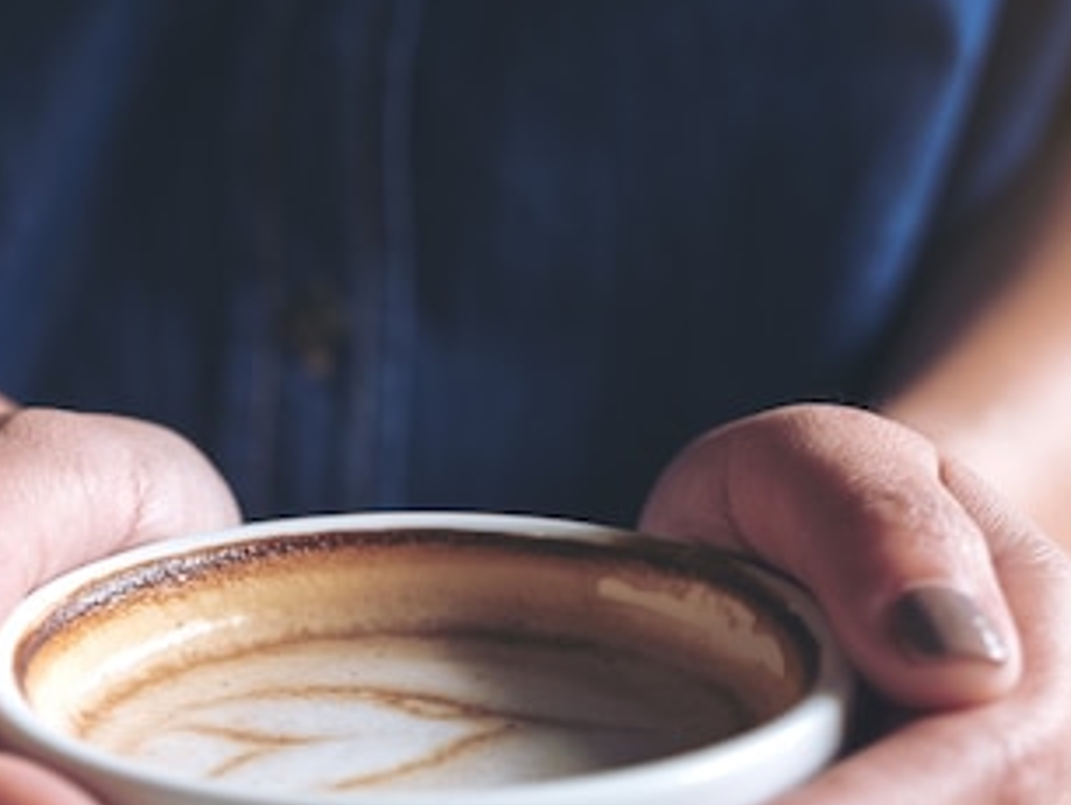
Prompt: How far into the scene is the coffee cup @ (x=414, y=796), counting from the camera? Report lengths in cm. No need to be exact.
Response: about 40 cm

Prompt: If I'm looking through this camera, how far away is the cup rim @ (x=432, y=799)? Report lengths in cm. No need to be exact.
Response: about 38 cm

